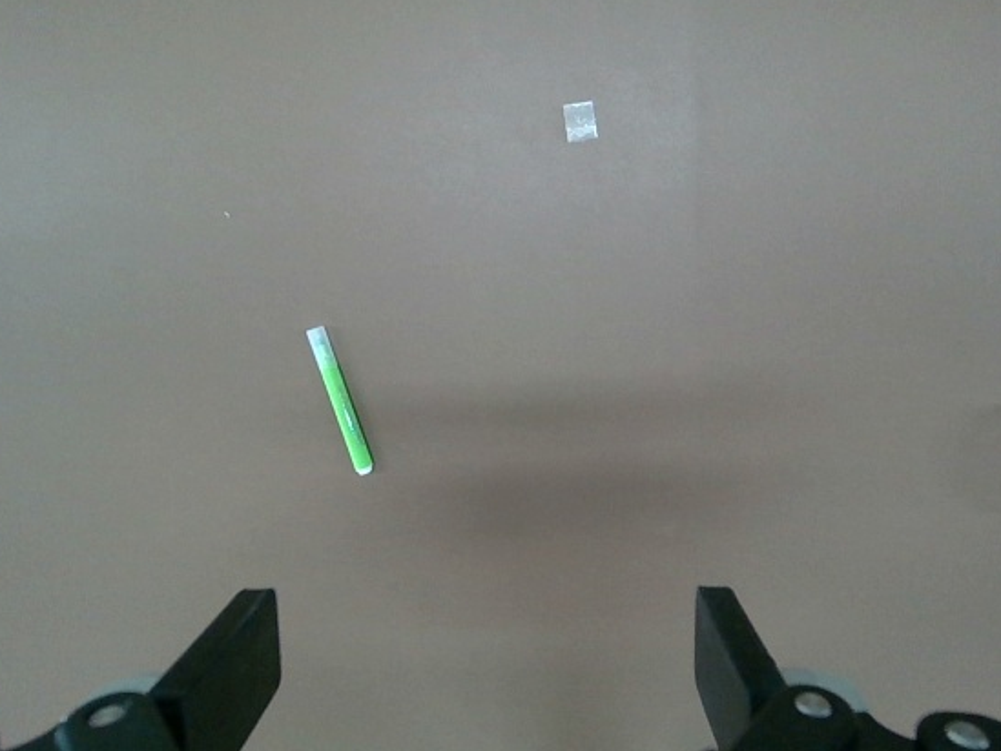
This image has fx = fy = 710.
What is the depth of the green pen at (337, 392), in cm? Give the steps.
Actual size ≈ 13.0 cm
Edge pixels: (315, 329), (367, 473)
Size in pixels = √((367 − 315)² + (473 − 329)²) = 153 px
Distance = focal length × actual size / size in pixels = 710 × 13.0 / 153 = 60.3 cm
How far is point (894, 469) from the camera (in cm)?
58.8
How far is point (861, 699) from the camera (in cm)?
62.1
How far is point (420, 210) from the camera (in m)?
0.57
